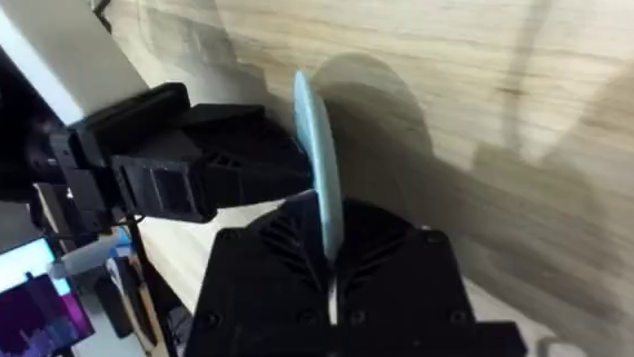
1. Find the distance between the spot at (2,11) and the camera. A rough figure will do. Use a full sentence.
The range from the camera to the spot at (2,11) is 8 in.
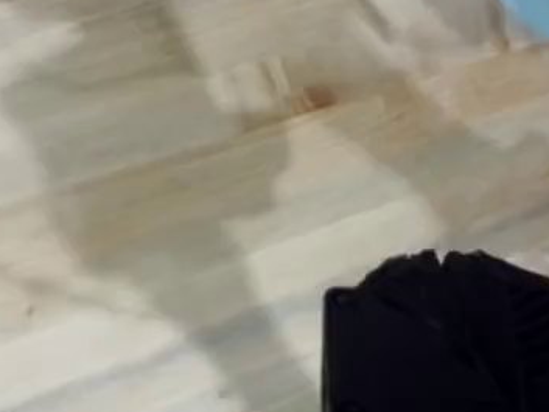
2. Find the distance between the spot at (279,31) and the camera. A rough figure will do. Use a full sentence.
The range from the camera to the spot at (279,31) is 16 in.
